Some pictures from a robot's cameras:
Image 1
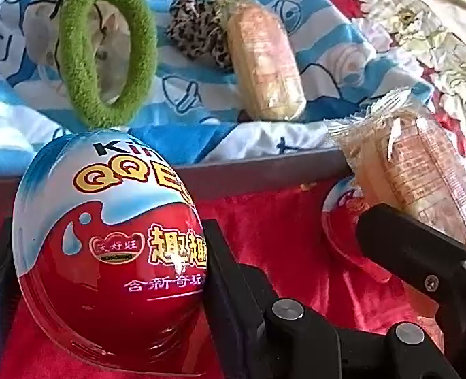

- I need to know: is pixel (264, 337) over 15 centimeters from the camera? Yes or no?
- No.
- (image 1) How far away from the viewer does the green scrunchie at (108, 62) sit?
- It's roughly 23.8 centimeters from the lens.
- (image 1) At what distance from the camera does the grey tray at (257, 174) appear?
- Maybe 23.6 centimeters.
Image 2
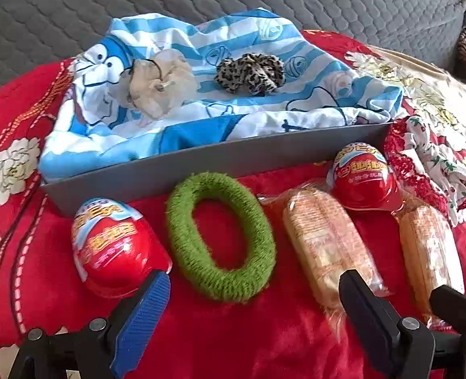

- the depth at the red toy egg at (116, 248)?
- 11.7 centimeters, roughly.
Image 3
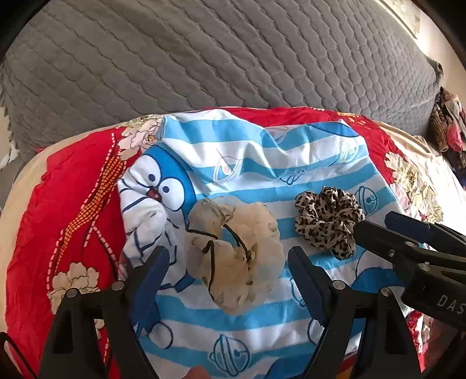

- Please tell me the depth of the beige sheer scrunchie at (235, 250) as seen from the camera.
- 11.6 centimeters from the camera.
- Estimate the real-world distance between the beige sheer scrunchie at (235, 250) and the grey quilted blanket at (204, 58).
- Just about 38.0 centimeters.
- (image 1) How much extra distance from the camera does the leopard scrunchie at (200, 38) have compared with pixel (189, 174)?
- Around 7.4 centimeters, I think.
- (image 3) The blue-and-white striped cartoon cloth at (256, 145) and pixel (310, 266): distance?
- Around 12.7 centimeters, point to point.
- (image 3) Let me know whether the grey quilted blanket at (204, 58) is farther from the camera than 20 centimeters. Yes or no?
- Yes.
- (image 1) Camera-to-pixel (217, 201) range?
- The camera is 24.2 centimeters from pixel (217, 201).
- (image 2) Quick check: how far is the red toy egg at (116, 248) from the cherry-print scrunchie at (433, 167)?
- approx 26.7 centimeters
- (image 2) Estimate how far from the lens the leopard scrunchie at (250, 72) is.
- The depth is 23.0 centimeters.
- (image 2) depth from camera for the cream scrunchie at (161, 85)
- 20.5 centimeters, roughly.
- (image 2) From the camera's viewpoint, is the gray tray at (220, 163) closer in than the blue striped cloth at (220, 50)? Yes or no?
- Yes.
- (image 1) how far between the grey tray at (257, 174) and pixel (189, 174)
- About 4.3 centimeters.
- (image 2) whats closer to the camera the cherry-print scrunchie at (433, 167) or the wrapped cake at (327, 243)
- That would be the wrapped cake.
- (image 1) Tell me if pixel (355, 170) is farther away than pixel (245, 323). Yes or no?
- Yes.
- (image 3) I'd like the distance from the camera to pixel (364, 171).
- The camera is 19.2 centimeters from pixel (364, 171).
